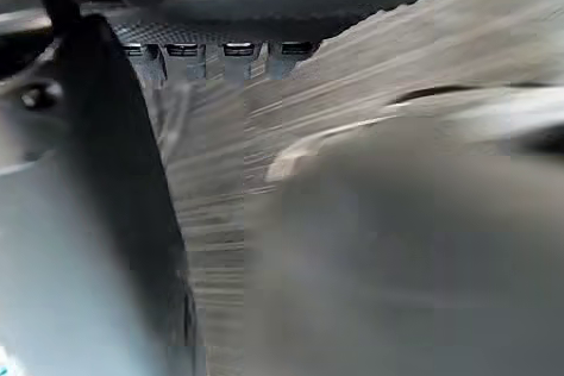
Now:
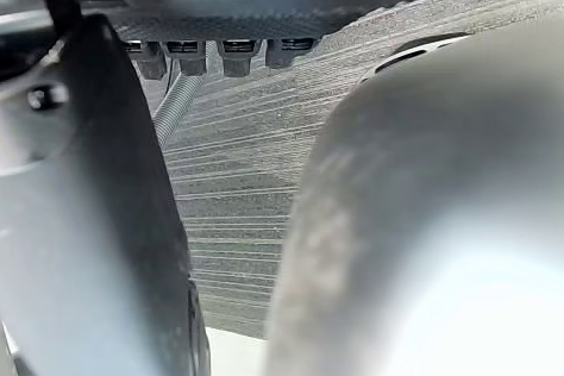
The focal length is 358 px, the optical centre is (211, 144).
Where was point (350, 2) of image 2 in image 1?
on the gripper
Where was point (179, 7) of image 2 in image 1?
on the gripper
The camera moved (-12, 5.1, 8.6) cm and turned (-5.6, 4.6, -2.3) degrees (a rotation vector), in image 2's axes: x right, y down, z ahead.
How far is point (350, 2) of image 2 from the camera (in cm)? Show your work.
Match in image 1: it moves with the camera, so can't triangulate
Estimated depth ~ 6.1 cm
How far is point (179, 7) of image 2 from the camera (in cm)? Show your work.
Match in image 1: it moves with the camera, so can't triangulate
Estimated depth ~ 6.6 cm
